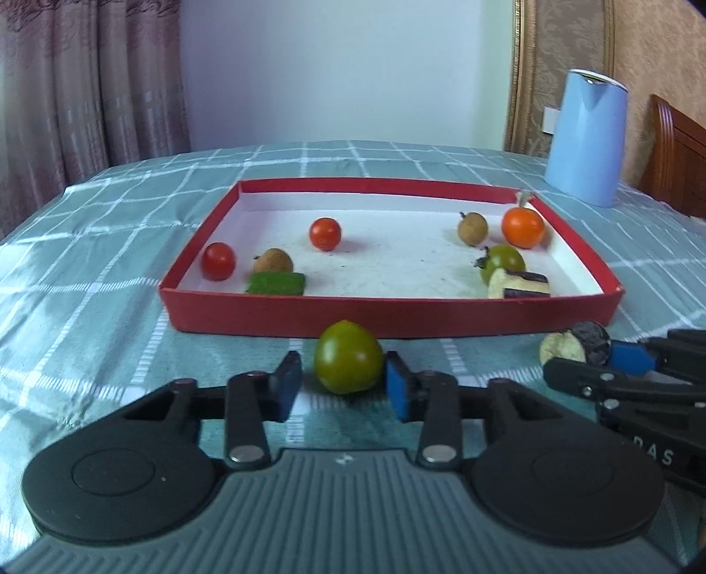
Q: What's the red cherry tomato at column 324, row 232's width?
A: 1.0 inches
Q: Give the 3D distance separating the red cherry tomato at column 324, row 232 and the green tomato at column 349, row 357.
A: 5.4 inches
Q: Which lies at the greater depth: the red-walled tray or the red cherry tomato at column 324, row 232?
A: The red-walled tray
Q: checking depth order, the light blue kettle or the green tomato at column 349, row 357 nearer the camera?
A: The green tomato
